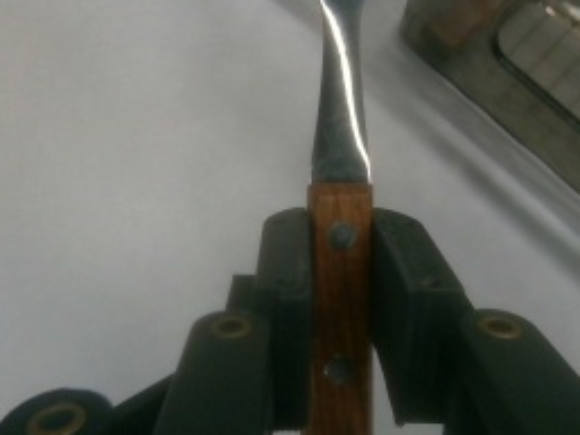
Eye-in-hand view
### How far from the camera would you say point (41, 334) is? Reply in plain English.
Around 17.1 centimeters.

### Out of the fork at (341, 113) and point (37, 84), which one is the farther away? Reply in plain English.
The farther one is point (37, 84).

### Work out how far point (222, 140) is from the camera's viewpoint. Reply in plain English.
Depth: 18.5 centimeters.

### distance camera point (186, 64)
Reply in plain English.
Depth: 19.1 centimeters.

